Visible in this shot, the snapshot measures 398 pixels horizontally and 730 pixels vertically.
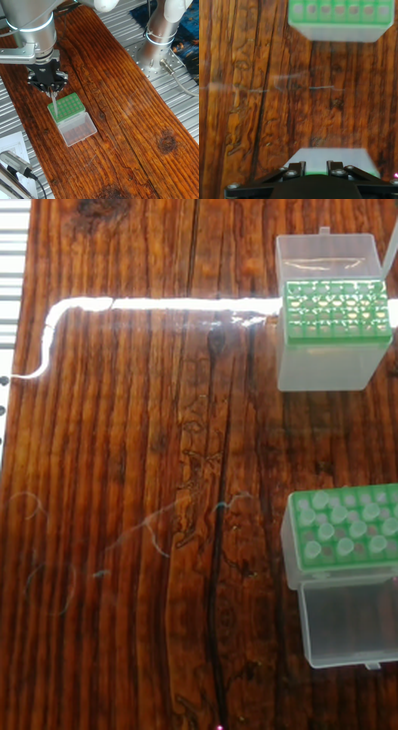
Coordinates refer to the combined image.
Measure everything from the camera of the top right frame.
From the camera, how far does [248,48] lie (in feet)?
1.50

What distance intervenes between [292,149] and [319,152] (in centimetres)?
5.3

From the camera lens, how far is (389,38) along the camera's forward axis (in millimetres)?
410

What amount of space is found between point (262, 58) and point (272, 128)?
0.13 meters

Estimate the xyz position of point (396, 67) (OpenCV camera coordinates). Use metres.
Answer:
(0.166, -0.055, 0.410)

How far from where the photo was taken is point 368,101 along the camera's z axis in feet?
1.39

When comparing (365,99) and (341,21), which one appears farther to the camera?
(365,99)

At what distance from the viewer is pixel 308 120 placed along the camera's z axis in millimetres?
444

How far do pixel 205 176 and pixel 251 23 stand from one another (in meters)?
0.29

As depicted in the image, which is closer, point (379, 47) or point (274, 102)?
point (379, 47)

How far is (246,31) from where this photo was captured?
0.46 meters

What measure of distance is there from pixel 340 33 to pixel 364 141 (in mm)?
194

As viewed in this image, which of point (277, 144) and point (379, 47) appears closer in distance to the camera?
point (379, 47)

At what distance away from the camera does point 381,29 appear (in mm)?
295

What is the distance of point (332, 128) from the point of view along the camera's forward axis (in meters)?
0.44

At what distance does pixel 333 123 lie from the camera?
43.6cm

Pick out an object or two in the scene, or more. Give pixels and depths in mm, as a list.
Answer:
- holder [332,156]: 401 mm
- low rack [341,12]: 293 mm

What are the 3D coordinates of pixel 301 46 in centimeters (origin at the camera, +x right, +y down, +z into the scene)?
(0.5, -9.4, 44.0)
